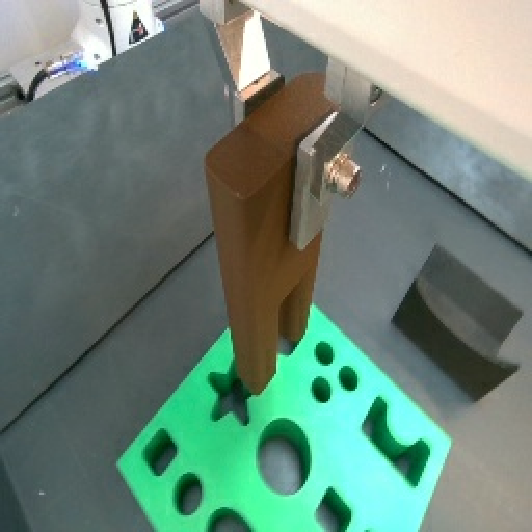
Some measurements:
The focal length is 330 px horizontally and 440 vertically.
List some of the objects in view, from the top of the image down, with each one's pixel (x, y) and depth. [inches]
- black curved block: [451, 314], 16.9 in
- green shape sorting board: [373, 460], 12.2 in

